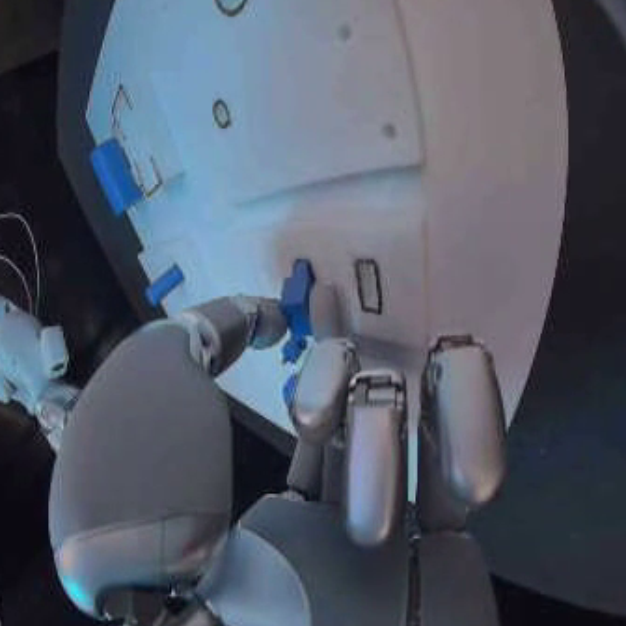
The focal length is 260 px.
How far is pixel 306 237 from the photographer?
4.94 inches

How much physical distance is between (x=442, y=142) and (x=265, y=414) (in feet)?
1.02

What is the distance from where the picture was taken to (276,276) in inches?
6.02

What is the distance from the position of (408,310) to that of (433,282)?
0.051 ft

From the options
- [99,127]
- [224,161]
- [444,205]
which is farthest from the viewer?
[99,127]

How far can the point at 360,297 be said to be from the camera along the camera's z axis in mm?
123

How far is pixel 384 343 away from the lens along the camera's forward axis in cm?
12.8

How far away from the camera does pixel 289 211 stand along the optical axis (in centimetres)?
12.6

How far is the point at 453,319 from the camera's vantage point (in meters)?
0.10

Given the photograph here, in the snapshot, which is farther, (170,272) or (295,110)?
(170,272)

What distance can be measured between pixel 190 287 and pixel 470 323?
22.9 cm

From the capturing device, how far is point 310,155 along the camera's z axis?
0.10 m

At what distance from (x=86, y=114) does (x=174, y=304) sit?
23.8 cm

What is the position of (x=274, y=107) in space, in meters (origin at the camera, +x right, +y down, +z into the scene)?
(-0.014, -0.071, 0.096)

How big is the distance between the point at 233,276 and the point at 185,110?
0.10 meters

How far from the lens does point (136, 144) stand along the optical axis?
14.6cm

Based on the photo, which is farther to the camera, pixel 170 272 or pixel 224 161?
pixel 170 272

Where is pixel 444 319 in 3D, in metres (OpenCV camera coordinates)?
(0.059, 0.001, 0.106)

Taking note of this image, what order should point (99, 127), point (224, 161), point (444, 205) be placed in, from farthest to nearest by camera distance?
point (99, 127), point (224, 161), point (444, 205)

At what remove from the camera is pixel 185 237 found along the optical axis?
7.84 inches

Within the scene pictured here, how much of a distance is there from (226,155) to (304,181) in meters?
0.05

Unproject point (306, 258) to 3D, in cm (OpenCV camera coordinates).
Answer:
(-0.3, -2.3, 13.2)

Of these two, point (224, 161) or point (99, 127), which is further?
point (99, 127)
